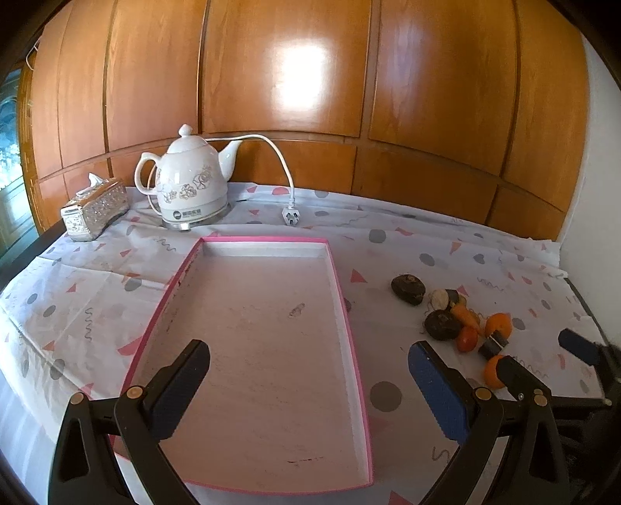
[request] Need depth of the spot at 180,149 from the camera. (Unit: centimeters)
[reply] 34.8 cm.
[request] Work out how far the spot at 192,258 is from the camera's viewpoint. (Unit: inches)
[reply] 11.4 in.
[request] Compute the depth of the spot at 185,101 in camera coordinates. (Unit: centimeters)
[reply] 41.3 cm.
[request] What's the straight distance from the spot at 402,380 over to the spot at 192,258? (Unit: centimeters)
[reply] 28.7 cm.
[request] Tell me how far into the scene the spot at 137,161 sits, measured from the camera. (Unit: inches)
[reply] 20.0 in.
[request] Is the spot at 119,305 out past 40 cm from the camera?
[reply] No.
